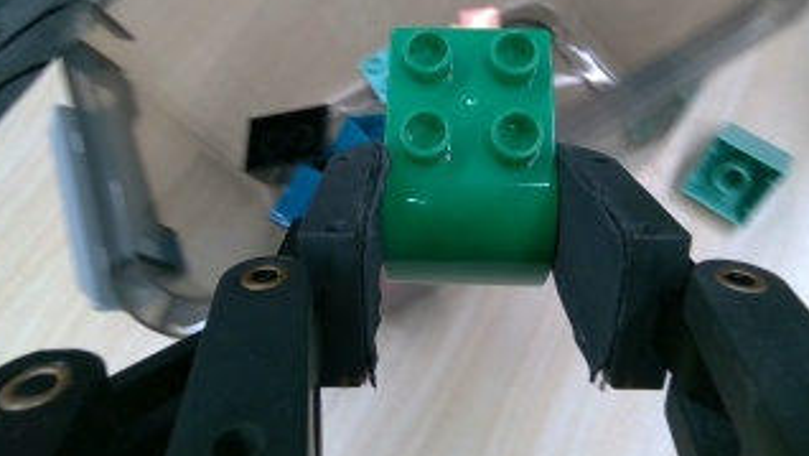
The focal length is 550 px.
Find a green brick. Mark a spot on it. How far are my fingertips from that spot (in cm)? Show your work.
Where the fingertips would meet: pixel (469, 199), depth ≈ 11.4 cm
Green brick: pixel (741, 166), depth ≈ 25.0 cm
Forward = object depth − fingertip depth = 25.0 − 11.4 = 13.6 cm
Right of the fingertips ≈ 13.6 cm
Down from the fingertips ≈ -0.6 cm
Total distance = √(forward² + right² + down²) = √(13.6² + 13.6² + (-0.6)²) = 19.2 cm
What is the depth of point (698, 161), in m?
0.262
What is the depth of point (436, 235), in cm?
9.1
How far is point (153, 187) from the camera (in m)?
0.194
